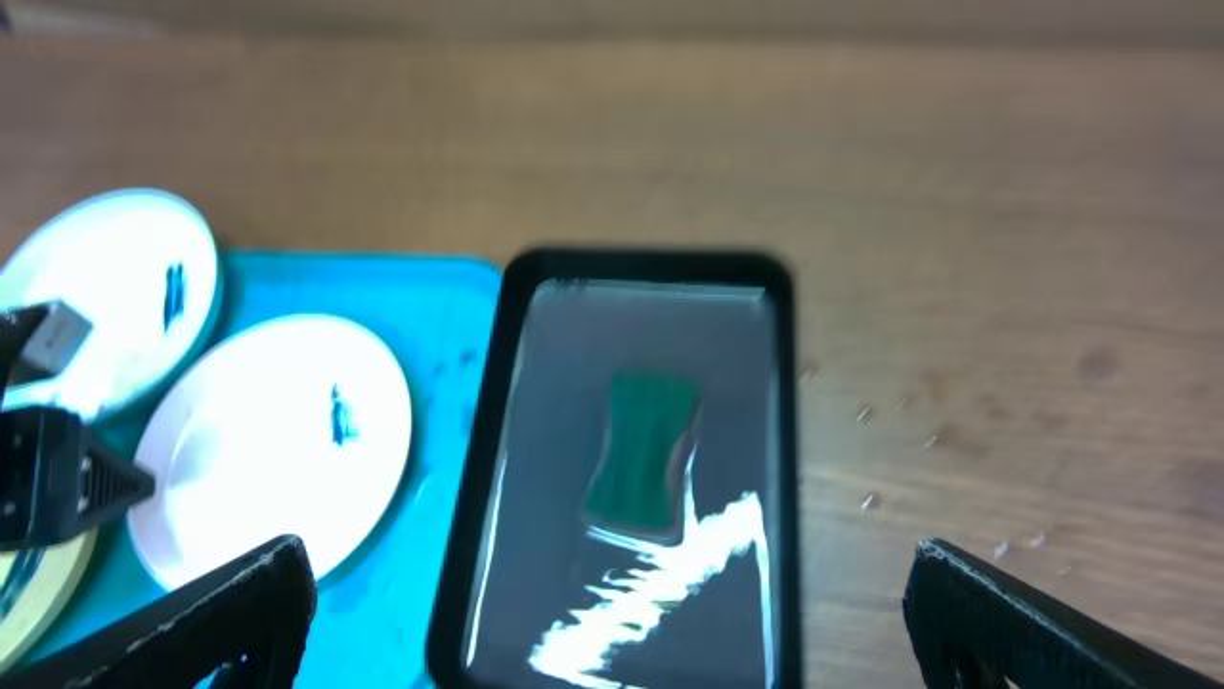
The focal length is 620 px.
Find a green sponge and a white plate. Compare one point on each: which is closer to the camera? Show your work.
Green sponge: at (635, 494), depth ~ 36.1 cm
White plate: at (96, 261), depth ~ 48.6 cm
Comparison: 36.1 < 48.6
Closer to the camera: green sponge
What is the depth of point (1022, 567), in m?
0.330
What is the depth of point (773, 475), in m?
0.364
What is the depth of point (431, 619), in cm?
33.2
